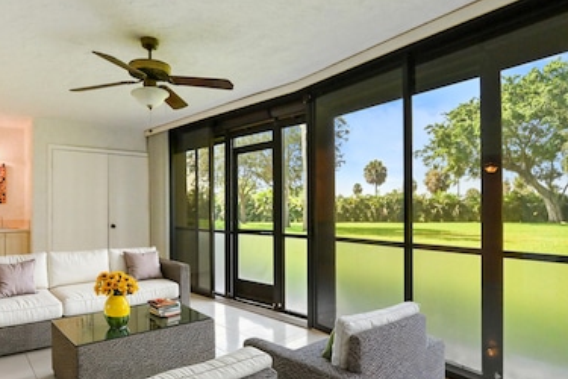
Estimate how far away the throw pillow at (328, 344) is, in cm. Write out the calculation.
Edges: (332, 330), (328, 361)
True size ≈ 14.8 cm
Size in pixels = sqrt((332 - 328)^2 + (361 - 330)^2) = 31 px
Focal length ≈ 420 px
Distance = focal length * true size / size in pixels = 420 * 14.8 / 31 = 200.5 cm
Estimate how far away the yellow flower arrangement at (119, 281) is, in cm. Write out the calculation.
Edges: (94, 284), (138, 282)
True size ≈ 32.7 cm
Size in pixels = sqrt((138 - 94)^2 + (284 - 282)^2) = 44 px
Distance = focal length * true size / size in pixels = 420 * 32.7 / 44 = 312.1 cm
